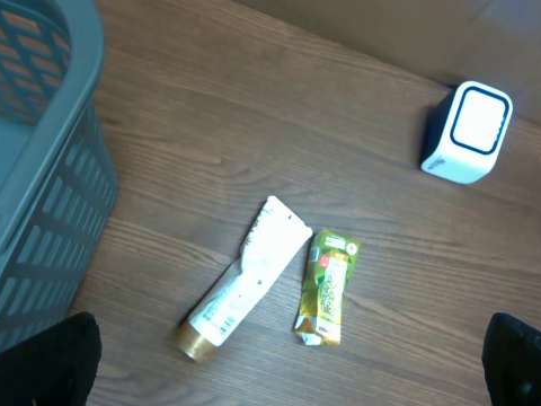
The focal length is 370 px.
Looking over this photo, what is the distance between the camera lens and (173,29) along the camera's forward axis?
21.33 inches

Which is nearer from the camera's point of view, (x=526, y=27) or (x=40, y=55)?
(x=40, y=55)

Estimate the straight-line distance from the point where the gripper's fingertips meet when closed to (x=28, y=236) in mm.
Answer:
224

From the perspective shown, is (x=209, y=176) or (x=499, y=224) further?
(x=499, y=224)

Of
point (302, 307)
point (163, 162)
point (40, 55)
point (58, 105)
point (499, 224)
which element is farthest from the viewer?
point (499, 224)

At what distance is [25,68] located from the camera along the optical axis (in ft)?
1.069

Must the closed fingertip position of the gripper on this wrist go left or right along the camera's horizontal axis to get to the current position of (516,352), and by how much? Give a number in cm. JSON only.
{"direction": "right", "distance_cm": 4.8}

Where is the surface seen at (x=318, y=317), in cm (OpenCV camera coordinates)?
(5.7, 13.5, 43.0)

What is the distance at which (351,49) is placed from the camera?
0.582m

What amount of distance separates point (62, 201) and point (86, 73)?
0.363 ft

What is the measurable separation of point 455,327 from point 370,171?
249 millimetres

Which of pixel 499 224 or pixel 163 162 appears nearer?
pixel 163 162

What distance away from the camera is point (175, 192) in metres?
0.485

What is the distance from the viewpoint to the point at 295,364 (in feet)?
1.494

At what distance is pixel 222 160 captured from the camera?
0.505 meters

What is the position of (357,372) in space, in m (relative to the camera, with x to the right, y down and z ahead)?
(0.112, 0.218, 0.463)

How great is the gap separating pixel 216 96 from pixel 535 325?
1.874ft

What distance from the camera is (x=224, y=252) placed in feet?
1.562

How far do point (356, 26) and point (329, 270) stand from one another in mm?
369

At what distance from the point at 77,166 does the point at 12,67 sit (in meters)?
0.130

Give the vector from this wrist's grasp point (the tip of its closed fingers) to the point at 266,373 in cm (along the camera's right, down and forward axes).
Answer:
(-0.8, 17.6, 35.3)

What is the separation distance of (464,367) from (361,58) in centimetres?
48.1

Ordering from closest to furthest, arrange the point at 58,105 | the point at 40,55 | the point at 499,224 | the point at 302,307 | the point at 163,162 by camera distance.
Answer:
the point at 58,105, the point at 40,55, the point at 302,307, the point at 163,162, the point at 499,224

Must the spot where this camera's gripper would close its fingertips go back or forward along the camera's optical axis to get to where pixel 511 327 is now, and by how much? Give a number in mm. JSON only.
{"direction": "back", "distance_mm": 17}

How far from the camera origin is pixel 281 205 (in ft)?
1.570

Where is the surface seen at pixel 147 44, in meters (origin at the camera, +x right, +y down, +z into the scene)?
(-0.176, -0.227, 0.530)

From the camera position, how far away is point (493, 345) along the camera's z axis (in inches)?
3.20
